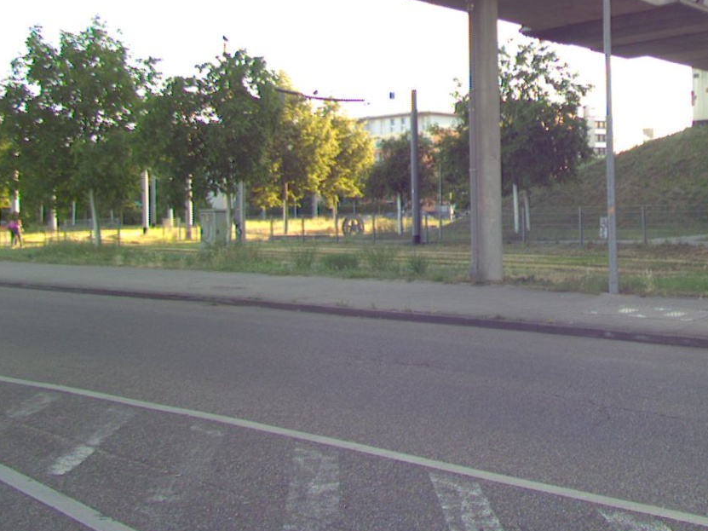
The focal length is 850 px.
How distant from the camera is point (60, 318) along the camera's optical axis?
14026mm

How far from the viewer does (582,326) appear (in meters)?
10.8

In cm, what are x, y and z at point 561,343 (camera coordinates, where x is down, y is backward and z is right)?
(91, -992, 246)

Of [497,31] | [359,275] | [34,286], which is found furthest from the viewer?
[34,286]

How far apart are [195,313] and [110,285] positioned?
18.4ft

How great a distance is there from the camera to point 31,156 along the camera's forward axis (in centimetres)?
3112

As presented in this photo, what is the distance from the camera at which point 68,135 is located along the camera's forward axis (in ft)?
97.9

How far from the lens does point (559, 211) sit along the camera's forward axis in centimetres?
4245

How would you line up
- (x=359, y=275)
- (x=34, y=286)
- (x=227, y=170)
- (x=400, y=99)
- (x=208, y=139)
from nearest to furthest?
(x=359, y=275)
(x=34, y=286)
(x=208, y=139)
(x=227, y=170)
(x=400, y=99)

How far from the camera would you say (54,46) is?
30.2m

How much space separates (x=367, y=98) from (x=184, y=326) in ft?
68.1

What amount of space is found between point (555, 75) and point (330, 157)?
2375 cm

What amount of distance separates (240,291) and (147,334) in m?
5.80

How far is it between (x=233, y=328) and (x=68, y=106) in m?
19.9

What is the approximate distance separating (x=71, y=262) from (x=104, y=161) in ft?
10.5

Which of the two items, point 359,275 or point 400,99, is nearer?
point 359,275

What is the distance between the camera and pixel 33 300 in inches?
694

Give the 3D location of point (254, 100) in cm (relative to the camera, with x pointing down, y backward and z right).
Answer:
(-466, -2509, -278)

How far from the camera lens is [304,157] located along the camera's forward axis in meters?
55.4

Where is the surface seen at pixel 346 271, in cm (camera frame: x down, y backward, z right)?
(12, -1937, -12)

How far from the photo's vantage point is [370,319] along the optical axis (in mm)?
13236

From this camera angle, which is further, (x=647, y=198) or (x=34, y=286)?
(x=647, y=198)

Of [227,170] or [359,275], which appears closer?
[359,275]
